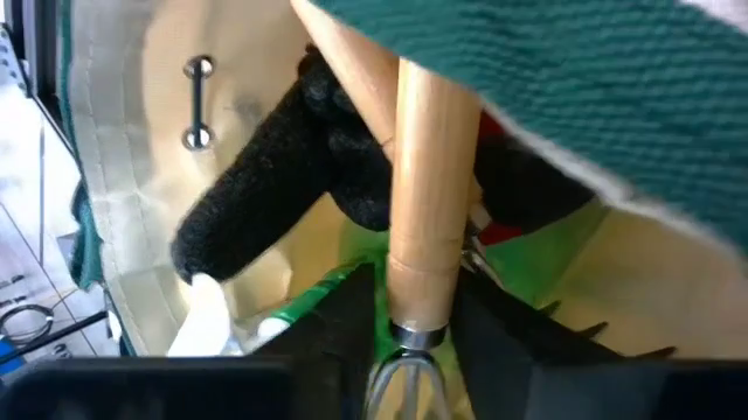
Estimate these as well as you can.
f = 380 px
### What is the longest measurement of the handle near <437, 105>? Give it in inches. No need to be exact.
2 in

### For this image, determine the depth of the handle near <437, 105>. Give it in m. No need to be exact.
0.07 m

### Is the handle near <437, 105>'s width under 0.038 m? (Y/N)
Y

